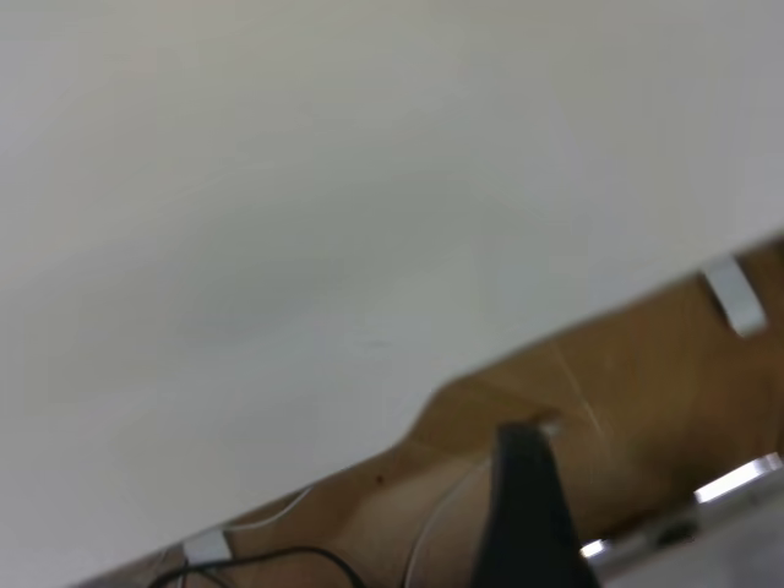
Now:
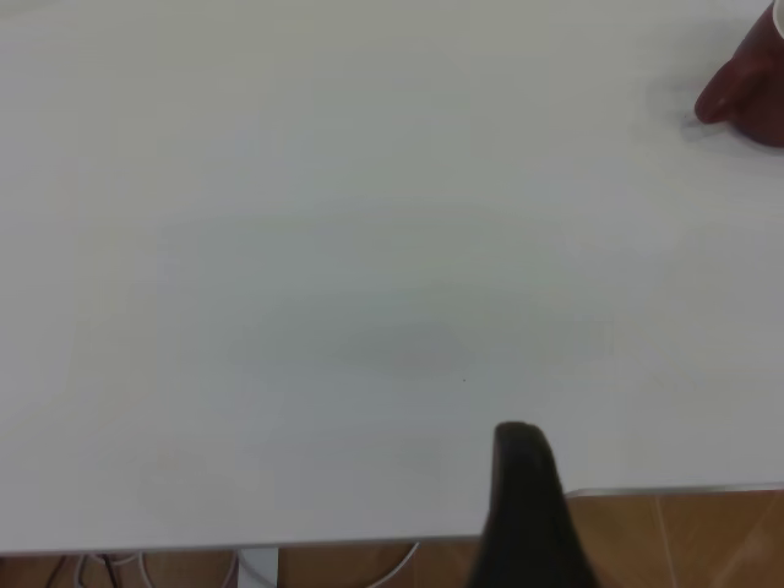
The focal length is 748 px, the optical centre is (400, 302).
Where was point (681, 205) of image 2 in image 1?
[470, 50]
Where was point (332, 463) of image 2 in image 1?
[208, 442]
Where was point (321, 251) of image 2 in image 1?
[112, 222]
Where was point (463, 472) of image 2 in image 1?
[342, 400]
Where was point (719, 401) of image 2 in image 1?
[559, 242]
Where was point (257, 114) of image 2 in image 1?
out of view
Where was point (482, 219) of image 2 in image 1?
[274, 130]
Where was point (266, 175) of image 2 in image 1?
[16, 155]
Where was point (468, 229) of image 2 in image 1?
[264, 146]
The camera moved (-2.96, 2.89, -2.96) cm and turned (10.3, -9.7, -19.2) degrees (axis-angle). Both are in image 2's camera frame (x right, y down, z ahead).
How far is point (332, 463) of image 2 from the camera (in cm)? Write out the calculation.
Match in image 1: (208, 442)
Lens distortion: small
Corrected for the turn = (208, 442) rotated by (-10.3, 9.7, 19.2) degrees = (273, 526)
Parallax in y = 526 - 463 = 63 px
Pixels from centre = 526 - 302 = 224 px
Depth = (focal length * move down - pixels from centre * move ahead) / parallax = (748 * 2.89 - 224 * (-2.96)) / 63 = (2161.72 - (-663.04)) / 63 = 2824.76 / 63 = 44.8 cm
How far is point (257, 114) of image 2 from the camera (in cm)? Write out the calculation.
Match in image 1: out of view, so can't triangulate
Estimated depth ≈ 57.5 cm
